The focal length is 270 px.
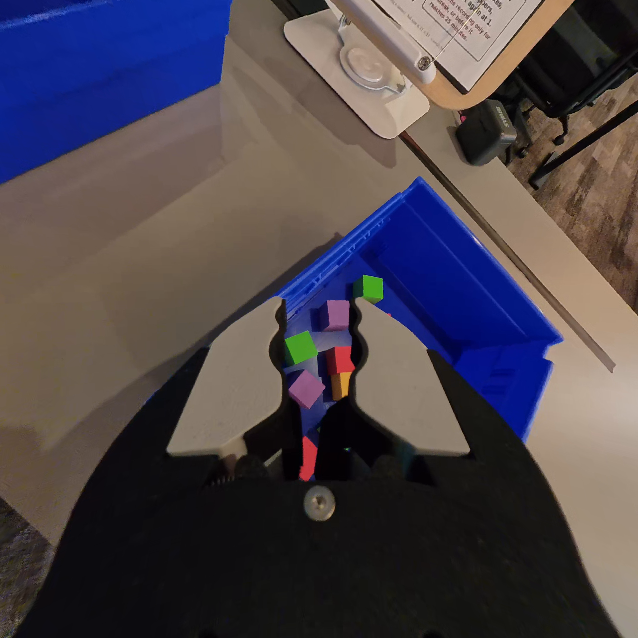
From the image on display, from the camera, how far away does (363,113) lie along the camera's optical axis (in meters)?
0.398

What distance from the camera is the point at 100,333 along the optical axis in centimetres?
22.1

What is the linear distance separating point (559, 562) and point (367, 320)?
78 mm

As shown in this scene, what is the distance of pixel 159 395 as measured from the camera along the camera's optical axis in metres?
0.076

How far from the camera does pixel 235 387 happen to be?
0.256ft

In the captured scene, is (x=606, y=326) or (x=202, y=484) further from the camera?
(x=606, y=326)

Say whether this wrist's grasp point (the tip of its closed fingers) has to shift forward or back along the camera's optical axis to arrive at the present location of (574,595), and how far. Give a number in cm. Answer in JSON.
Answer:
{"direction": "back", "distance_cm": 10.2}

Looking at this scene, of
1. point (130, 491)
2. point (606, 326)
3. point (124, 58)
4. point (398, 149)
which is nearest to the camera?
point (130, 491)

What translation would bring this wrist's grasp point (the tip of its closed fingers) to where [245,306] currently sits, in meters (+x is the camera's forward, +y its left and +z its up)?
(0.123, 0.073, 0.004)

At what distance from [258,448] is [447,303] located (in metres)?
0.303

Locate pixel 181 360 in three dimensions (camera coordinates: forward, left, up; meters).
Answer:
(0.236, 0.121, -0.036)

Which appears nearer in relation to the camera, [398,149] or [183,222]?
[183,222]

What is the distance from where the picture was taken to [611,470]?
383 millimetres

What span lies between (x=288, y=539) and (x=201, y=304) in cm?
23.9

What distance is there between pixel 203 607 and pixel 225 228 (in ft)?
0.954

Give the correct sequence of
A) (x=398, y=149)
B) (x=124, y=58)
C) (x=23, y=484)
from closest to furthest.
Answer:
(x=23, y=484) < (x=124, y=58) < (x=398, y=149)

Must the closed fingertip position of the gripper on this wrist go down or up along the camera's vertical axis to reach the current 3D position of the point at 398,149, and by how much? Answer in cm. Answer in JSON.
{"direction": "up", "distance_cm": 25.3}

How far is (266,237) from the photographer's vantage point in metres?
0.296

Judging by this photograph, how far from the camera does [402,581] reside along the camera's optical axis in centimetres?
4.1

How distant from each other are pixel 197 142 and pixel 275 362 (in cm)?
31.9

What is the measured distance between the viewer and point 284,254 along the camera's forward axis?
29.8 centimetres

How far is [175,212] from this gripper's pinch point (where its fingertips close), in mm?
213

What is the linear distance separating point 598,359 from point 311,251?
0.510 m

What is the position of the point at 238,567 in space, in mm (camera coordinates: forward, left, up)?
(42, 13, -39)

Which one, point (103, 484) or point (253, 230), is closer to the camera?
point (103, 484)

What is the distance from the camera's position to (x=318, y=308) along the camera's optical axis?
29.2cm

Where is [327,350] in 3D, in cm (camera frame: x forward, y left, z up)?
(27.6, -0.9, -3.2)
